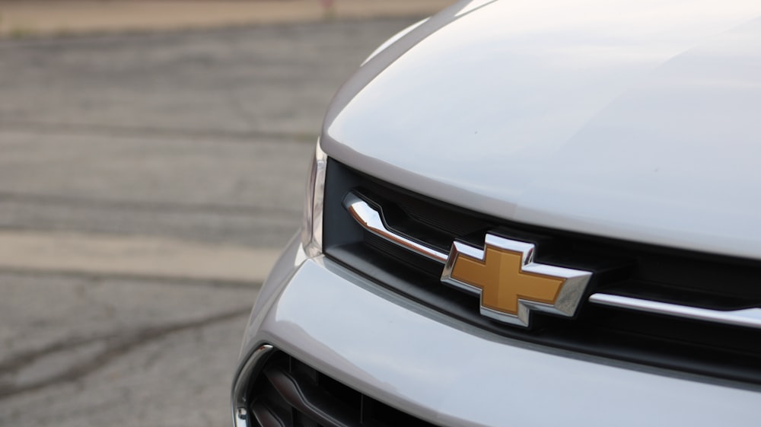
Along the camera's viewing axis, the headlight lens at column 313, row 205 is 1.5 metres out.
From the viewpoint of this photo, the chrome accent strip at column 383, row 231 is 1.4 metres away.
